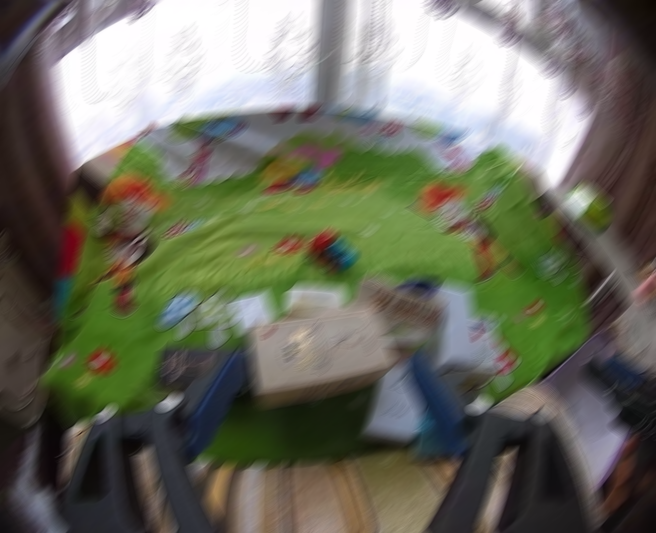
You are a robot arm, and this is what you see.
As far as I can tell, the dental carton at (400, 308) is 21.2 centimeters from the camera.
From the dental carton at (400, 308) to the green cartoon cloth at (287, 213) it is 26.7 centimeters.
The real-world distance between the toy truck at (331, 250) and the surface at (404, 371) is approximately 17.3 centimeters.
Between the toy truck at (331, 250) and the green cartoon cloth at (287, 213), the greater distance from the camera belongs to the green cartoon cloth.
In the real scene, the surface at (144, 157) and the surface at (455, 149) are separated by 72.2 centimeters, point to point.
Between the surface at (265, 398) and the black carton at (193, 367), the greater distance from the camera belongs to the black carton at (193, 367).
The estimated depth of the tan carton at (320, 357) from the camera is 16.3 centimeters.
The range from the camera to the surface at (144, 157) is 35.0 centimeters.
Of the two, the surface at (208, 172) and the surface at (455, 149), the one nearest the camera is the surface at (208, 172).
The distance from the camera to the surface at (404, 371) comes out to 20.1 centimeters.
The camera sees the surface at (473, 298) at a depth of 30.9 centimeters.
